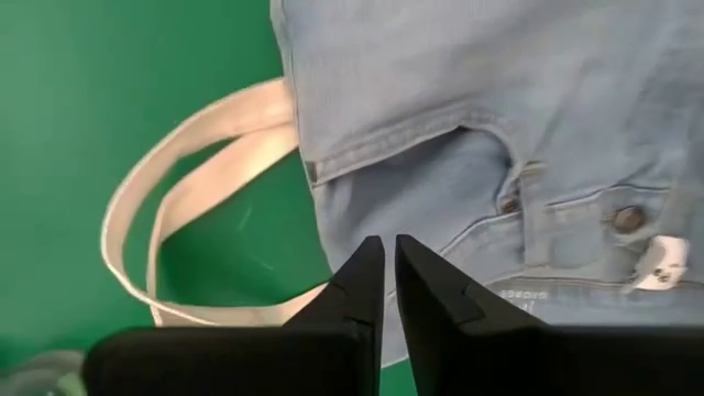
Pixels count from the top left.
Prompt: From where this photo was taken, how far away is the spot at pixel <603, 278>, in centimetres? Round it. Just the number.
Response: 22

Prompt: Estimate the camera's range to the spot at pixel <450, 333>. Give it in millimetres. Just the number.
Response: 64

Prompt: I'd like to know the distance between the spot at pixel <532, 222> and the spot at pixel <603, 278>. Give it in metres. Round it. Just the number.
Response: 0.06

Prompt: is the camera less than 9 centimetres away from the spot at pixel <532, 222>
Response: No

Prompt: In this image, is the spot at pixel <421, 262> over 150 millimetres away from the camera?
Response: No

